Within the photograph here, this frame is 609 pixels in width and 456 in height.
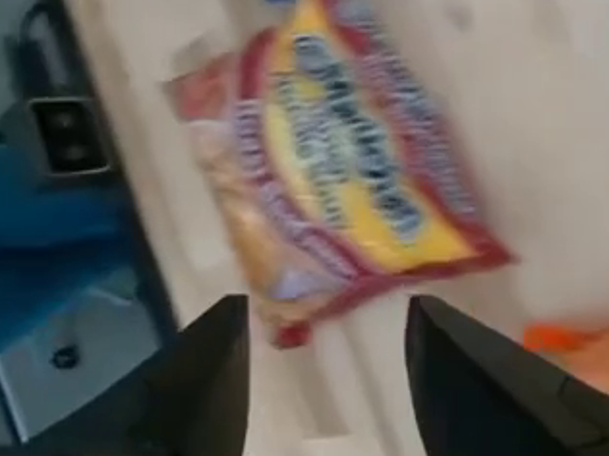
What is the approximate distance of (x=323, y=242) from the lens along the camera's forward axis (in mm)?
248

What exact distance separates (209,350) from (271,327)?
0.675 feet

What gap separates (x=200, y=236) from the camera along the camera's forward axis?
33.4 cm

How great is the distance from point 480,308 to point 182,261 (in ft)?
0.523

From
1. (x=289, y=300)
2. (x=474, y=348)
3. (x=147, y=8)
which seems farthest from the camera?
(x=147, y=8)

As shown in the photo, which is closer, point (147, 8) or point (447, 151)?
point (447, 151)

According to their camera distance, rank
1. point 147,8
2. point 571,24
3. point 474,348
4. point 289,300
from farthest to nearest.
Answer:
point 147,8 > point 289,300 > point 571,24 > point 474,348

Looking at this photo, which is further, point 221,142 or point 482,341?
point 221,142

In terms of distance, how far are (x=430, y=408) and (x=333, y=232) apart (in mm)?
153

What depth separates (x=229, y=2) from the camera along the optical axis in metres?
0.302

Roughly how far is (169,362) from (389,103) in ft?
0.600

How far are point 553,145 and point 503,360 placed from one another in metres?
0.186

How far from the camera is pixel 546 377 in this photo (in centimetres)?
7.6

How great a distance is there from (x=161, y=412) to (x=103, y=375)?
1524 mm

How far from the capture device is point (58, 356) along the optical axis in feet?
5.044

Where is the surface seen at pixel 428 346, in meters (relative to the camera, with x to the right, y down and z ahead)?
(0.018, 0.018, 0.094)

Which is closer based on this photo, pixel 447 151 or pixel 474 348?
pixel 474 348

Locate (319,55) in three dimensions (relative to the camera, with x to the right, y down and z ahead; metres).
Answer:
(0.006, -0.067, 0.243)

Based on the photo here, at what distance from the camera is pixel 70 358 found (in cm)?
151.9

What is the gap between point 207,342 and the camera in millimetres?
84

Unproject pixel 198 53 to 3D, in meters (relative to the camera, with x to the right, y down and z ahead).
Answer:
(-0.054, -0.089, 0.315)

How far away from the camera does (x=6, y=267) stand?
671 millimetres

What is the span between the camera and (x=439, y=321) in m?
0.094
